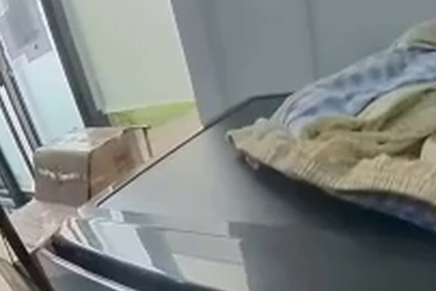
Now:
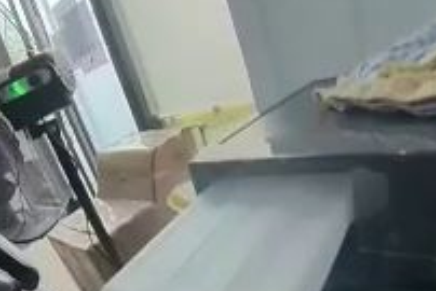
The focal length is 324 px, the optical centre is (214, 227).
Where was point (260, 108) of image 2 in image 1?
[202, 119]
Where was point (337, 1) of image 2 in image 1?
[292, 0]
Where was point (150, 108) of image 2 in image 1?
[95, 102]
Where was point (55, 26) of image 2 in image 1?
[0, 10]
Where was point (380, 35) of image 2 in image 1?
[338, 43]
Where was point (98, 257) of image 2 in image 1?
[22, 274]
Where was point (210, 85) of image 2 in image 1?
[157, 82]
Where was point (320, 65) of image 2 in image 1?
[268, 72]
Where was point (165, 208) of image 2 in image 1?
hidden
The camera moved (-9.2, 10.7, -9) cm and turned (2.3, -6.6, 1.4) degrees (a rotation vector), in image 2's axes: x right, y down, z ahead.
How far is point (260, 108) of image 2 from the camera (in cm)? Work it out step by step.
Same point in image 1: (202, 119)
Lens distortion: too large to triangulate
Estimated depth ≈ 109.1 cm
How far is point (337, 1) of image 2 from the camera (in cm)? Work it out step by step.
Same point in image 1: (292, 0)
Lens distortion: too large to triangulate
Estimated depth ≈ 77.4 cm
